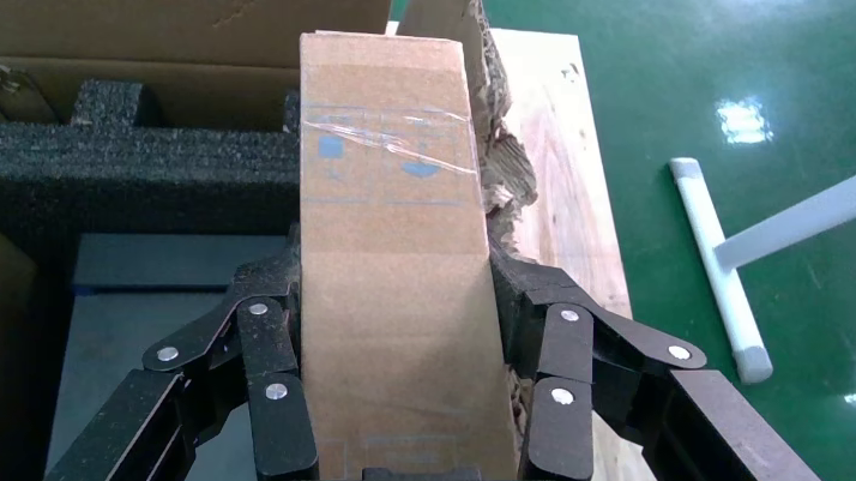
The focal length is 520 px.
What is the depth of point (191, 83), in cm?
38.7
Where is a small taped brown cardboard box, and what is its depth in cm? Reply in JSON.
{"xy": [401, 365], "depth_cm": 13.4}
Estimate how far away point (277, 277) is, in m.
0.130
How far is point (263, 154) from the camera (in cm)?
35.8
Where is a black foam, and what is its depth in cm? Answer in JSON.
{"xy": [101, 175], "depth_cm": 33.7}
